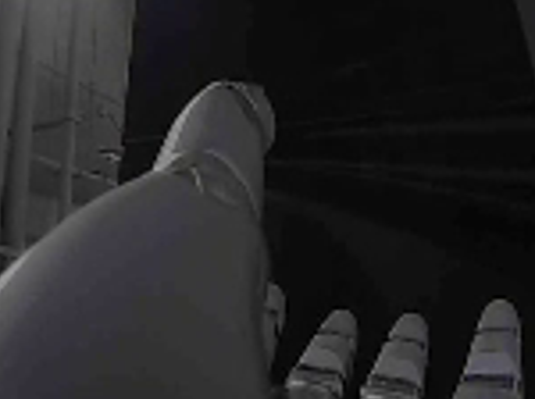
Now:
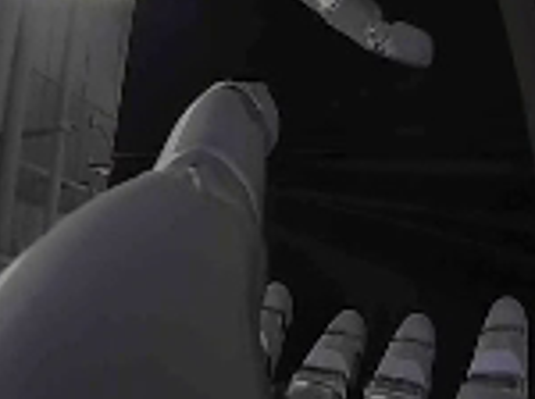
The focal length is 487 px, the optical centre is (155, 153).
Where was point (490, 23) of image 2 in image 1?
out of view
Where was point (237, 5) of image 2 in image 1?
out of view
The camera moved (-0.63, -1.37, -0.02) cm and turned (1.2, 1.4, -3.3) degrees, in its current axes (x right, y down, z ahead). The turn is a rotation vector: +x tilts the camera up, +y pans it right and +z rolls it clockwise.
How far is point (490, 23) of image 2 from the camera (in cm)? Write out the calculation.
Same point in image 1: out of view, so can't triangulate
Estimated depth ≈ 97.2 cm
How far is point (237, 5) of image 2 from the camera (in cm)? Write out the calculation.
Same point in image 1: out of view, so can't triangulate
Estimated depth ≈ 142.0 cm
